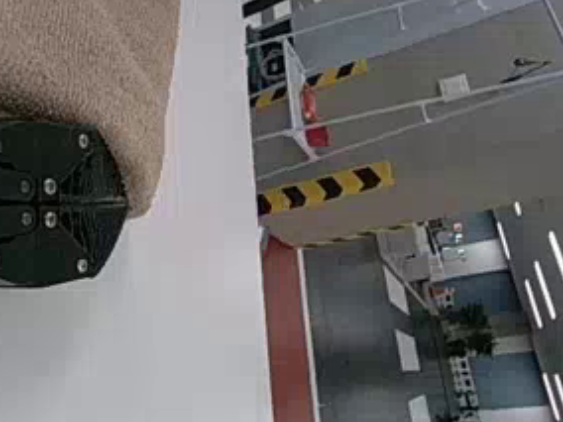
**Question:** Given point 336,417 and point 508,4, return the one farther from the camera. Use a full sentence.
**Answer:** Between point 336,417 and point 508,4, the greater distance from the camera belongs to point 336,417.

**Question:** Is point 456,201 out past 4.8 metres from the camera? Write 1 for yes and 0 for no.
**Answer:** 0

**Question:** Is the camera more than 3 metres away from point 425,187? Write 1 for yes and 0 for no.
**Answer:** 0

**Question:** What's the distance from my viewpoint to point 318,335? Use a full sentence.
**Answer:** The depth of point 318,335 is 3.26 metres.

